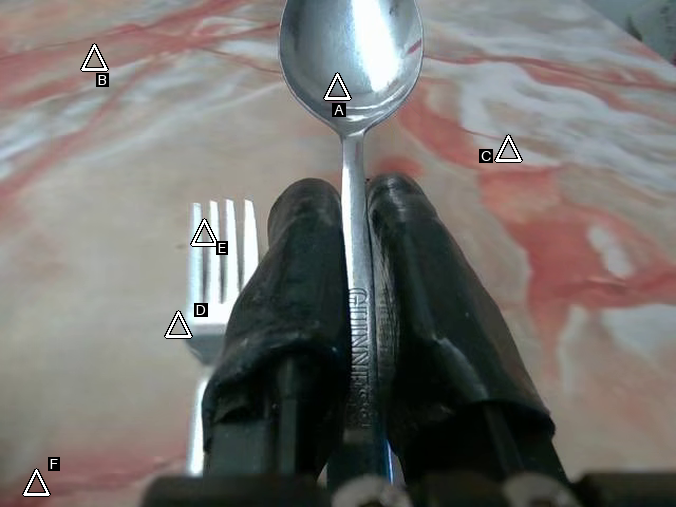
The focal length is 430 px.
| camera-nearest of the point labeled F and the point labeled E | the point labeled F |
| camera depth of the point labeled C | 19 cm |
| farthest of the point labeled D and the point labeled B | the point labeled B |
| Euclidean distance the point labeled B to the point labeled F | 24 cm |
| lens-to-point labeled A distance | 11 cm |
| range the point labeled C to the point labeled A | 11 cm |
